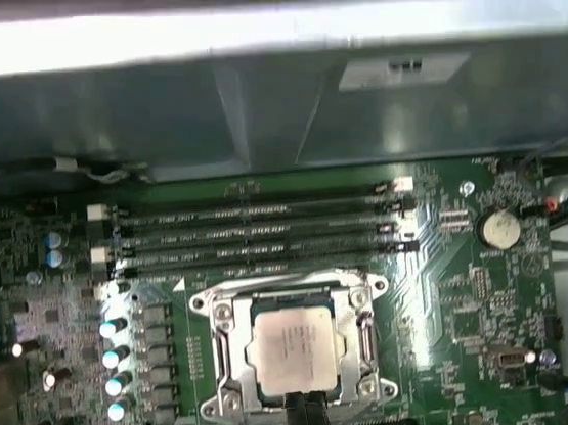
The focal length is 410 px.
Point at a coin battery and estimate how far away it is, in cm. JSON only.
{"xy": [497, 229], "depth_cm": 21.1}
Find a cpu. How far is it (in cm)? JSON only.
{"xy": [295, 348], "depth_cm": 20.5}
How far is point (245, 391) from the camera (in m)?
0.205
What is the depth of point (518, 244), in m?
0.218
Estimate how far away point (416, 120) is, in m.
0.147
